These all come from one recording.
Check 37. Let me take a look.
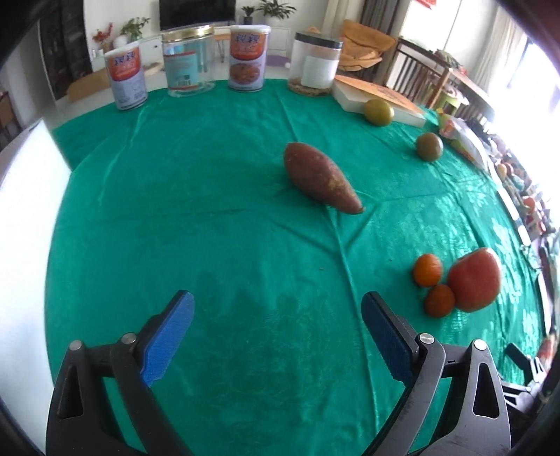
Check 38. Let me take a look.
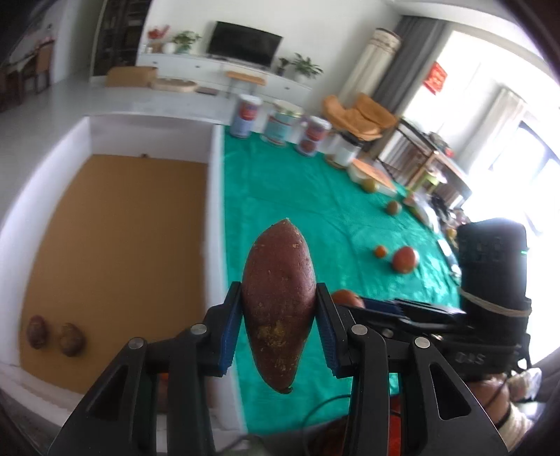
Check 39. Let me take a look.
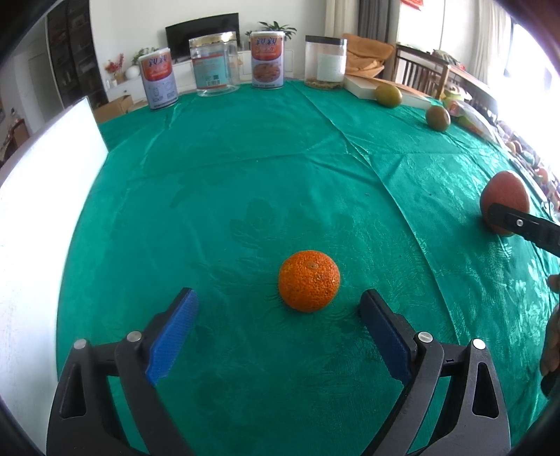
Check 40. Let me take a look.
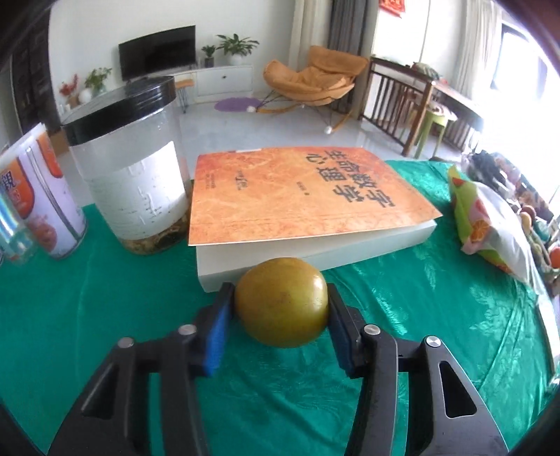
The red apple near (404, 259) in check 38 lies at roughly 42.3 centimetres from the camera.
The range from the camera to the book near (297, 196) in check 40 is 14.6 centimetres.
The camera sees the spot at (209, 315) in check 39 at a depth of 11.0 centimetres.
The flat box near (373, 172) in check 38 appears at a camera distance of 72.3 centimetres.
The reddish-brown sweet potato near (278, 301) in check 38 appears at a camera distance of 9.8 centimetres.
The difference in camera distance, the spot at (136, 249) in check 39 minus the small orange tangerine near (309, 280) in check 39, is 3.6 centimetres.
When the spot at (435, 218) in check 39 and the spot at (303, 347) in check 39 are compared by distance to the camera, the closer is the spot at (303, 347) in check 39.
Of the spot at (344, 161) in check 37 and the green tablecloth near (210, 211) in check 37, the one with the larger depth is the spot at (344, 161) in check 37.
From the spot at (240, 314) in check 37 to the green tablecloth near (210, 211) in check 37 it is 9.3 centimetres.
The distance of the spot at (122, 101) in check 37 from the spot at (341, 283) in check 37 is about 41.8 centimetres.
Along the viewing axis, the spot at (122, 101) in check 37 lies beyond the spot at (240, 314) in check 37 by 10.1 centimetres.
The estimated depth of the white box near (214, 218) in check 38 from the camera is 23.5 centimetres.
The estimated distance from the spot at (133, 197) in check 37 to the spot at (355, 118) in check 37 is 34.1 centimetres.
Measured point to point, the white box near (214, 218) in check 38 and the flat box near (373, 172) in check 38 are 67.7 centimetres apart.
